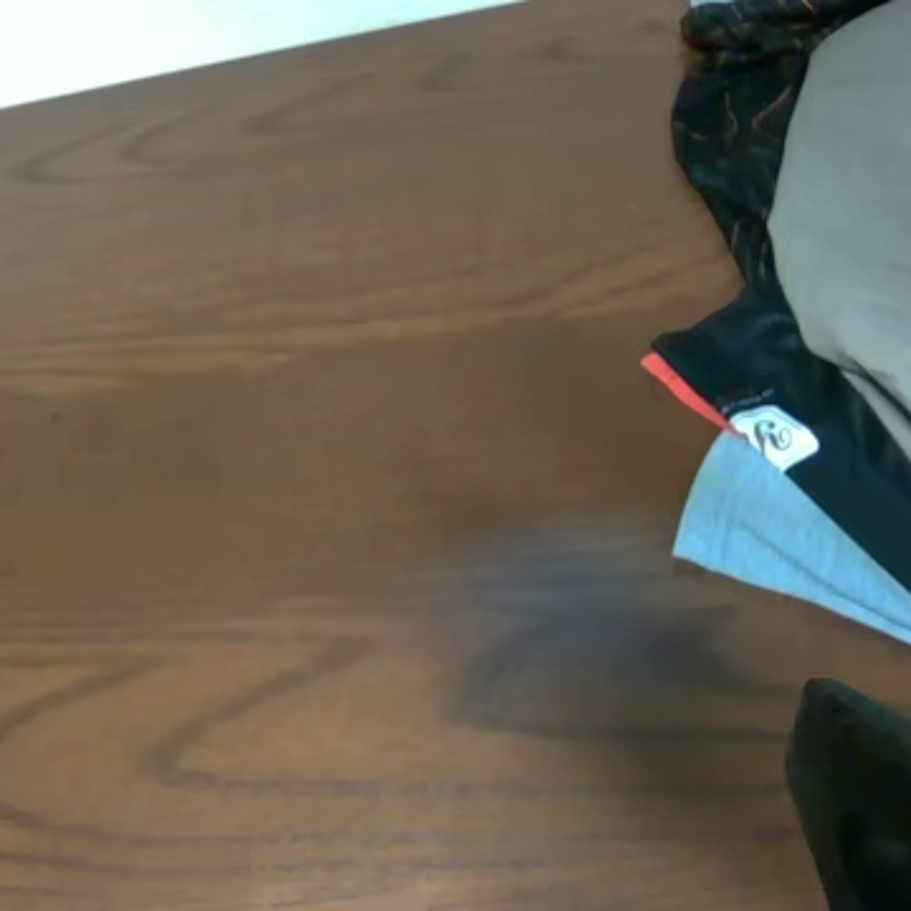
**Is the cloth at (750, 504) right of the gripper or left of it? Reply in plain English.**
The lateral correction needed for the cloth at (750, 504) is to the right.

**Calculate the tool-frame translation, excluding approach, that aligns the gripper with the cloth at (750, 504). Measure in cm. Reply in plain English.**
Aligning the claw with the cloth at (750, 504) in the gripper frame takes 16.6 centimetres to the right and 10.4 centimetres down.

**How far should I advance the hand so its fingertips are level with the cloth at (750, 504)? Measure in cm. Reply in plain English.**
In the gripper's forward direction, the gap from the tips to the cloth at (750, 504) measures 25.6 centimetres.

